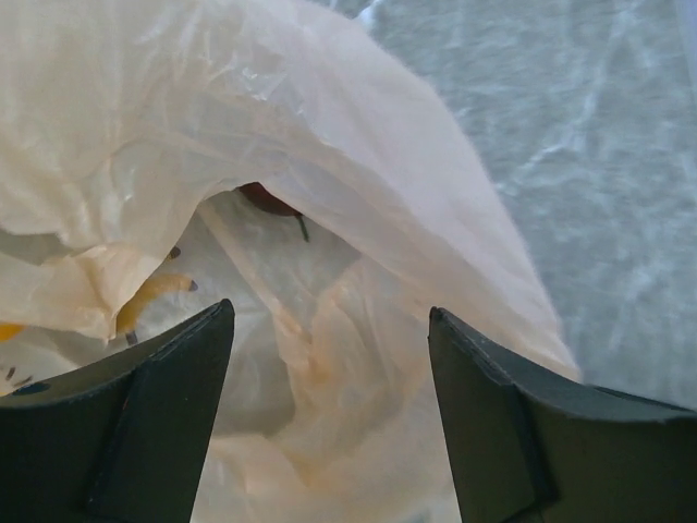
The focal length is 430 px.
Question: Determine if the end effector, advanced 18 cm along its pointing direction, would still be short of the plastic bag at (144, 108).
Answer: No.

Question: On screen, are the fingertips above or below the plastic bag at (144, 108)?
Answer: Below.

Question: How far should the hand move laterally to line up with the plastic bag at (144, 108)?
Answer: 104 mm left.

